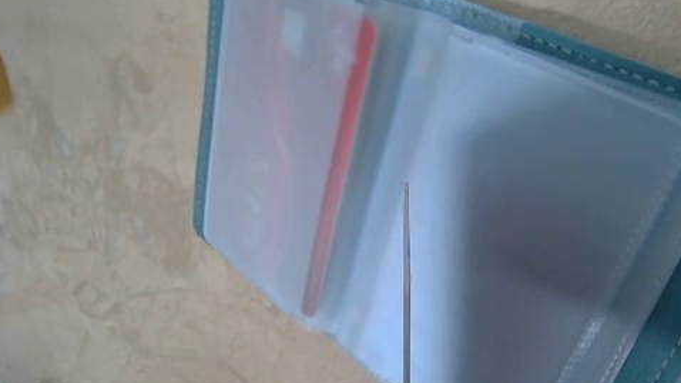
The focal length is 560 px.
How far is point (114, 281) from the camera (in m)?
0.263
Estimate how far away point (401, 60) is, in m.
0.132
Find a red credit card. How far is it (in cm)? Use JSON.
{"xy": [351, 108], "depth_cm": 14.2}
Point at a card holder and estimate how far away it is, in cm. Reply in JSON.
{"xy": [563, 185], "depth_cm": 11.6}
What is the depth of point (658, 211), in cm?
10.5
